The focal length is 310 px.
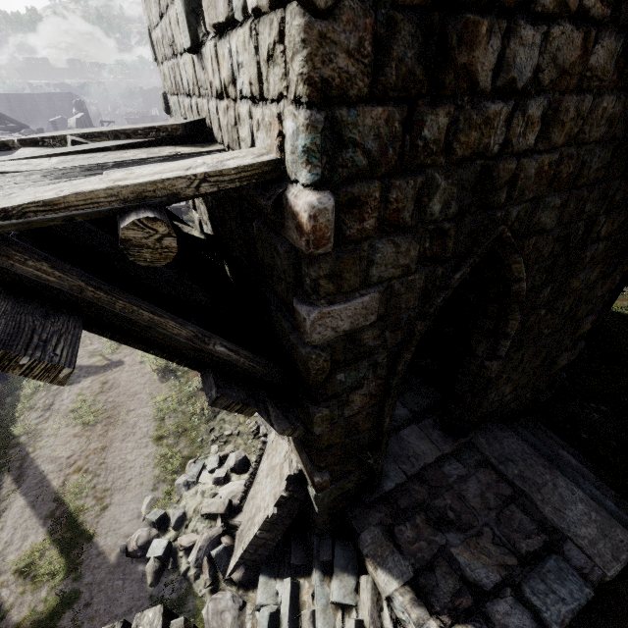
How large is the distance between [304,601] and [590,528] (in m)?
4.25

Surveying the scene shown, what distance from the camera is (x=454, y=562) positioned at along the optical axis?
4301 mm

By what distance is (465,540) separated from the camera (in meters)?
4.51

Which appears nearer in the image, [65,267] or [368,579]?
[65,267]

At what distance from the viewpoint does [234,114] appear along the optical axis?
106 inches

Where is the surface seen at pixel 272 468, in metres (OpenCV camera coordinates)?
(-0.70, 2.60, 5.27)

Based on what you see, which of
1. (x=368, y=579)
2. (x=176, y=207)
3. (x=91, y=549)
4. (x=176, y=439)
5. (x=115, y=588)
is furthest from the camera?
(x=176, y=207)

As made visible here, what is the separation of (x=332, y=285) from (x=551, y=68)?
223cm

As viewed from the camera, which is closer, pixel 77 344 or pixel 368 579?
pixel 77 344

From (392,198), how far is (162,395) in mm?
8332

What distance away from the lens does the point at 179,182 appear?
189 centimetres

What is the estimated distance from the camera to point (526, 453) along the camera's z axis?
547 cm

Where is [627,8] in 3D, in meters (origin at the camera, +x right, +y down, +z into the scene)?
(2.32, -2.26, 2.32)

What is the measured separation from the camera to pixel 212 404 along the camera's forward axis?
252 centimetres

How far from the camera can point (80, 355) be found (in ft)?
33.2

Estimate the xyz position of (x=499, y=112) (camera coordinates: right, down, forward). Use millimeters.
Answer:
(1338, -1451, 2260)

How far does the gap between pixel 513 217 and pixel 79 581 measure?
8028 millimetres

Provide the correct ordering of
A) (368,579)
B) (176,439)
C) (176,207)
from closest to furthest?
(368,579)
(176,439)
(176,207)

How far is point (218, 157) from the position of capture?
2.22 metres

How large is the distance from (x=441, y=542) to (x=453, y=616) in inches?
31.0

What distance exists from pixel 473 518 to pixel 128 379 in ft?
29.6

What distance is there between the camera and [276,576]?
15.7 feet

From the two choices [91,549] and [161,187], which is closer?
[161,187]
